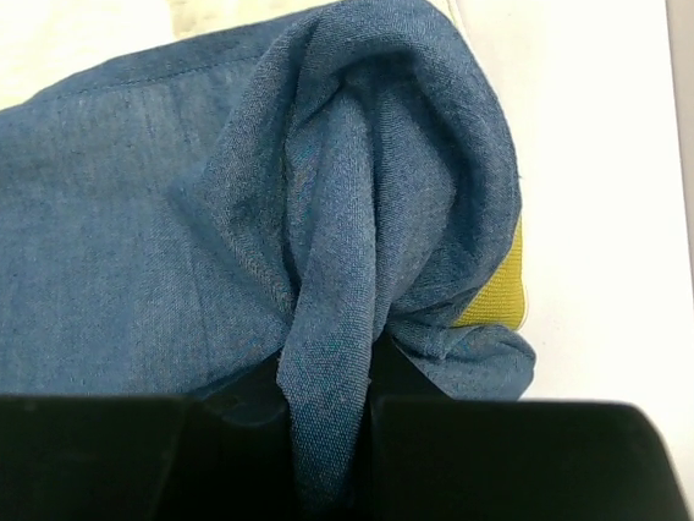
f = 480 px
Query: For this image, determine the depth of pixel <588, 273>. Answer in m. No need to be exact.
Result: about 0.38 m
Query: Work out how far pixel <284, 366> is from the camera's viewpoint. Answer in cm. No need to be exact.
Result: about 9 cm
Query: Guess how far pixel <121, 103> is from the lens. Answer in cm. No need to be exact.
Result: about 17 cm
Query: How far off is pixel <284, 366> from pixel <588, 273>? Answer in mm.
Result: about 361 mm
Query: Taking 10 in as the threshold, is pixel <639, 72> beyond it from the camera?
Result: yes
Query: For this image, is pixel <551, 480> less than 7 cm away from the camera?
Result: yes
